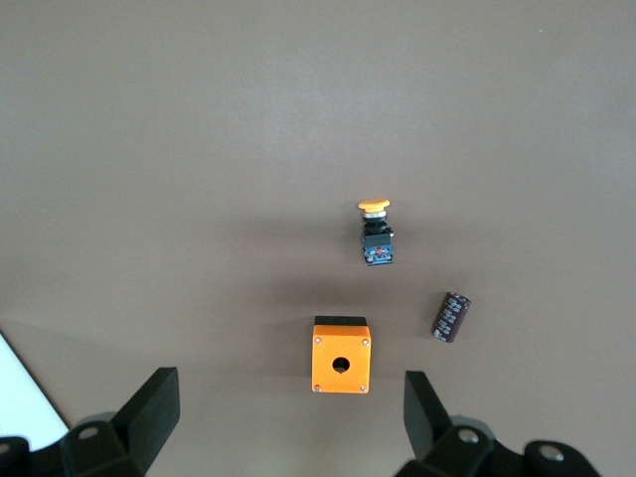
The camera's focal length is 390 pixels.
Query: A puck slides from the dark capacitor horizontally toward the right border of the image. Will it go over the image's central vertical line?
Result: no
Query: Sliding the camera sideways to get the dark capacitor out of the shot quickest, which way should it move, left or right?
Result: left
